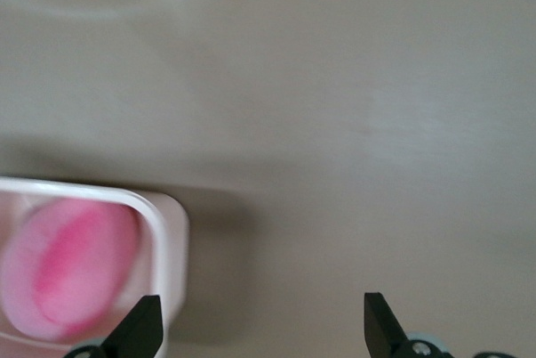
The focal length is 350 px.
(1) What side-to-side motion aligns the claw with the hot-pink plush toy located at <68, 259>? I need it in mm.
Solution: left: 242mm
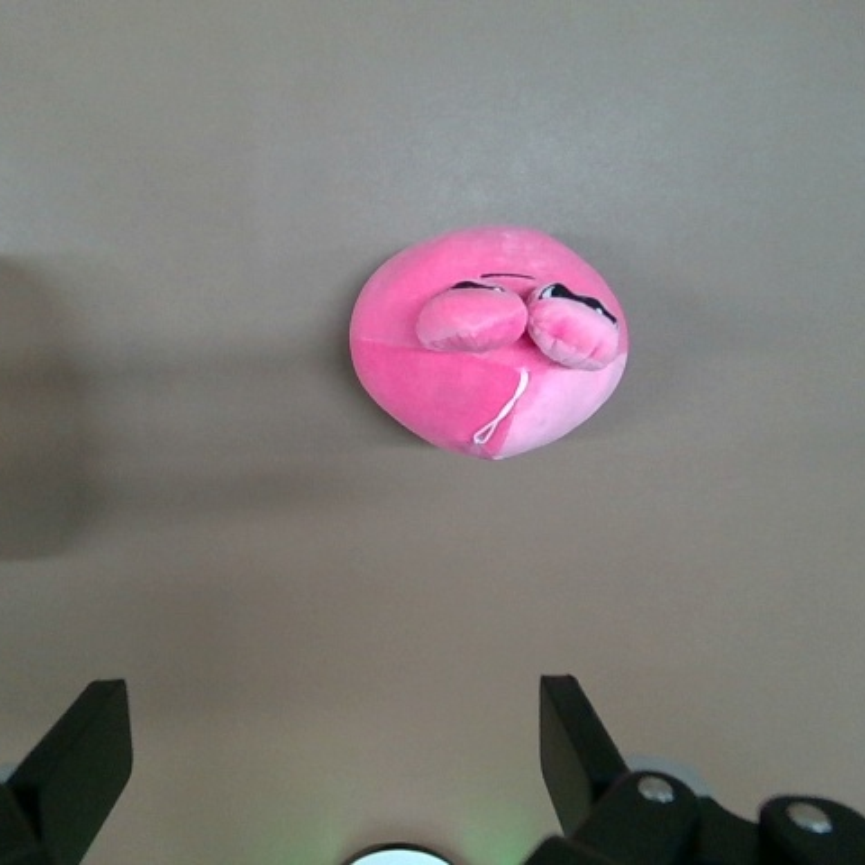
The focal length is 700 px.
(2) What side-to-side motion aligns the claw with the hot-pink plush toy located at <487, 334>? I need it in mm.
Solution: right: 67mm
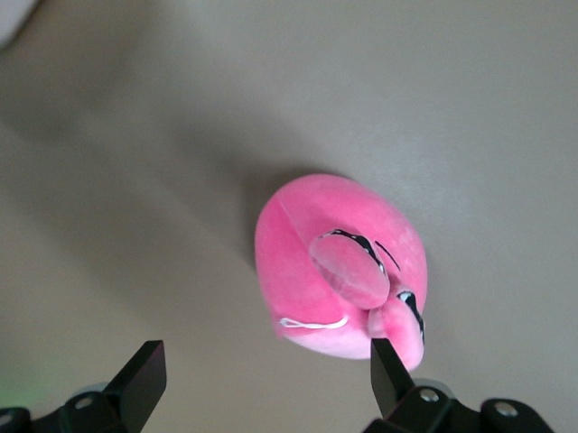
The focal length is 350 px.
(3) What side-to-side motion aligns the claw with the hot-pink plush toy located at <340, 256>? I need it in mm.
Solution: right: 41mm
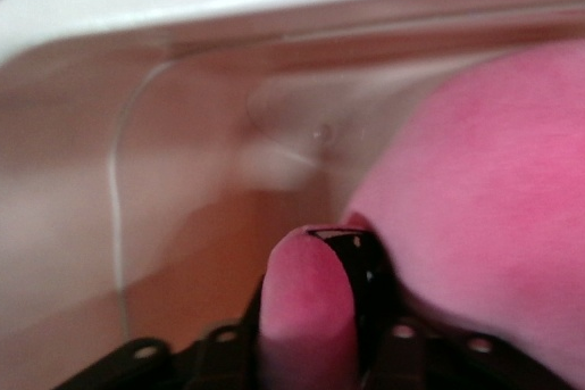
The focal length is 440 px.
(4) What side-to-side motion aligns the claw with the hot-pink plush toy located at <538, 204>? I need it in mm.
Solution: right: 59mm
